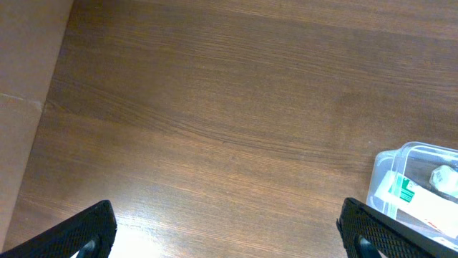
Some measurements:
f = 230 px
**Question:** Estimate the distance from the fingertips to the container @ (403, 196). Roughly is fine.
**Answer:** About 40 centimetres.

